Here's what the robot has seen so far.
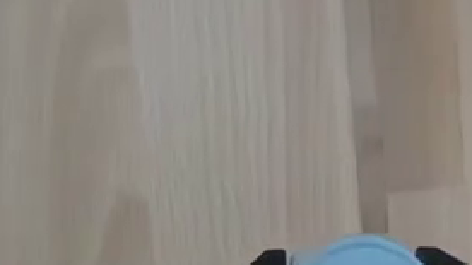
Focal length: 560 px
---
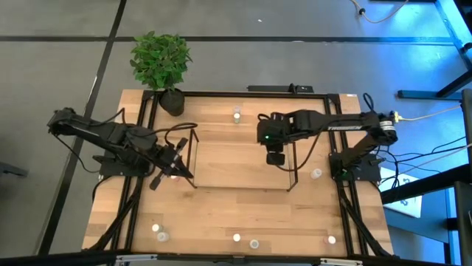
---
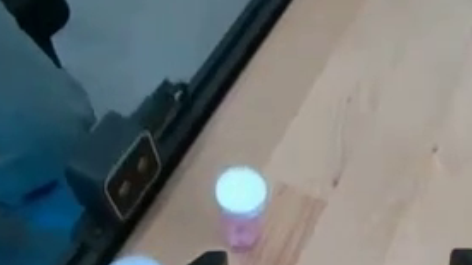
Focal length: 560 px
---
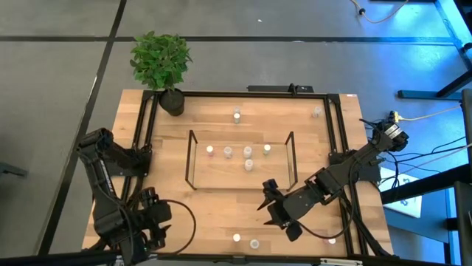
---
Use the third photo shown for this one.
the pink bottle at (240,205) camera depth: 284 millimeters
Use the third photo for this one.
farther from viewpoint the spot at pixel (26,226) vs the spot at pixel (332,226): The spot at pixel (26,226)
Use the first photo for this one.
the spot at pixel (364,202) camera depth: 289 millimeters
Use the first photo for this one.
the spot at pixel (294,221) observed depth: 239 millimeters
